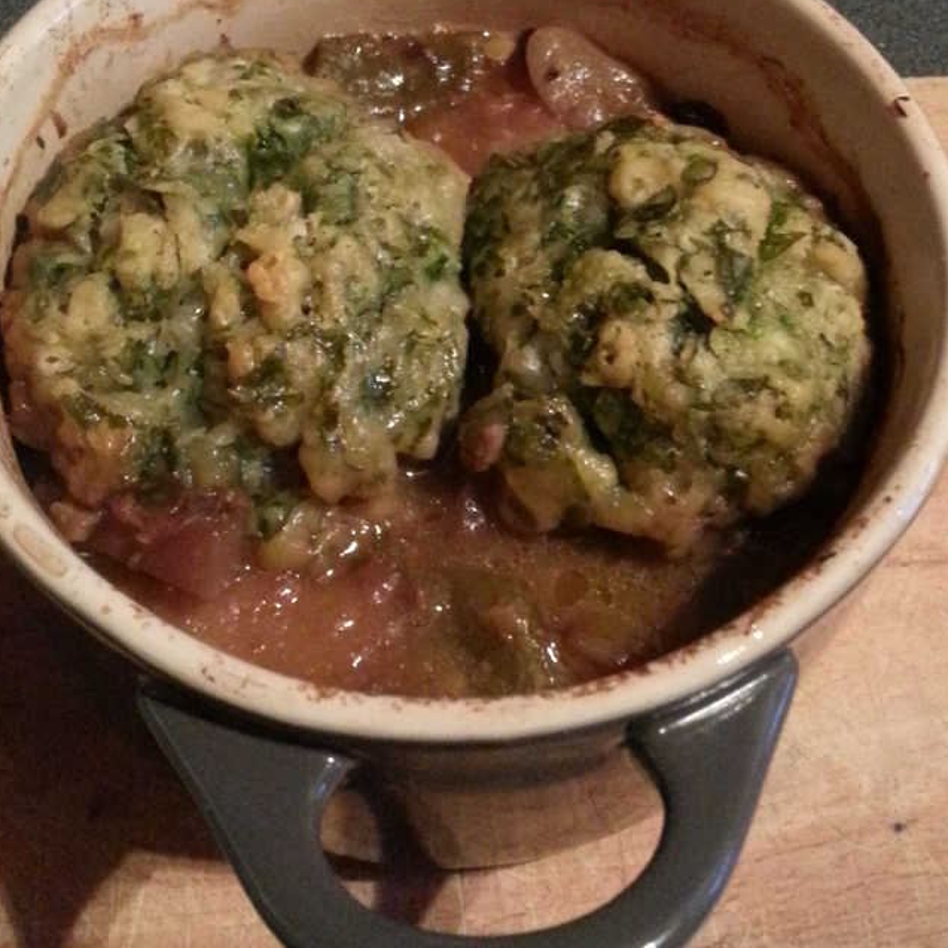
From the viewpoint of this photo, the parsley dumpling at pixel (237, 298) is twenty-seven centimetres away.
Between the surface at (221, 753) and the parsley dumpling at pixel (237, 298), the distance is six centimetres.
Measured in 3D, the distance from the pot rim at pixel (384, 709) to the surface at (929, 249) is ten centimetres.
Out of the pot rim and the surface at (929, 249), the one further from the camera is the surface at (929, 249).
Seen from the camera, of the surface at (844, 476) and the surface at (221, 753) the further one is the surface at (844, 476).
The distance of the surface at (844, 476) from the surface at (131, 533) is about nine centimetres.
